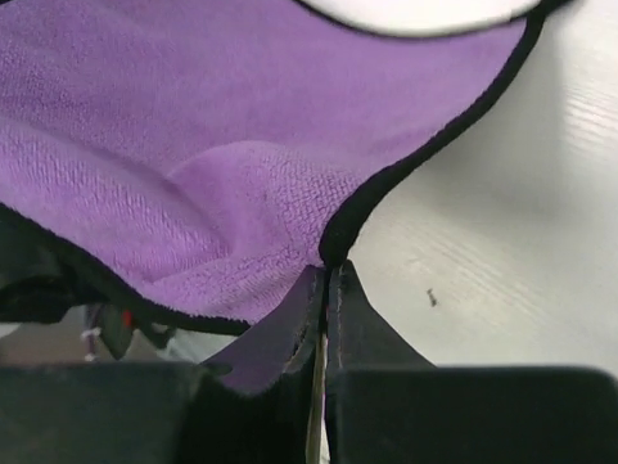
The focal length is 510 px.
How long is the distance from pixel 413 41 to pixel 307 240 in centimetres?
23.2

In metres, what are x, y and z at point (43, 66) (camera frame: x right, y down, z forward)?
(-0.122, -0.076, 0.233)

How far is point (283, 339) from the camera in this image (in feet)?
0.285

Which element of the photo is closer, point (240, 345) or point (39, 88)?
point (240, 345)

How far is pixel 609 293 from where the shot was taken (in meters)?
0.264

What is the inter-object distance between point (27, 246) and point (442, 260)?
1.067 ft

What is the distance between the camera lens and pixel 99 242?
184mm

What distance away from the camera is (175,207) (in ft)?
0.617

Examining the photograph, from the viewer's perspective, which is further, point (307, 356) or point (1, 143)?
point (1, 143)

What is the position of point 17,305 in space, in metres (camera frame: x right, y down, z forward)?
(-0.239, 0.059, 0.432)

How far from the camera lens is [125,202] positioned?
0.189 metres

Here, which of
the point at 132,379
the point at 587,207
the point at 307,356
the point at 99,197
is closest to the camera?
the point at 132,379

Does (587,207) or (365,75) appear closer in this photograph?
(587,207)

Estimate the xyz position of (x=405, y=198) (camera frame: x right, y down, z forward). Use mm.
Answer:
(67, -24, 340)

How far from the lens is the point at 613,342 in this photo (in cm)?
26.4

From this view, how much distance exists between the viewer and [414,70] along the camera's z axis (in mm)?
307

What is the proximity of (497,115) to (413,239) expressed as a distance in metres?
0.098

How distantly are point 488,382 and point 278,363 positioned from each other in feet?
0.161

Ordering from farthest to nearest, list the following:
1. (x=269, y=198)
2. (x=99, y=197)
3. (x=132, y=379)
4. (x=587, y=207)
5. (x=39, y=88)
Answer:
1. (x=587, y=207)
2. (x=39, y=88)
3. (x=99, y=197)
4. (x=269, y=198)
5. (x=132, y=379)

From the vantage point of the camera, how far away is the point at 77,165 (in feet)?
0.654

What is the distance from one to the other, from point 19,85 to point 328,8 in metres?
0.232

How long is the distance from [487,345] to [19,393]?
31.0cm

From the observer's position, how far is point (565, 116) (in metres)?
0.274
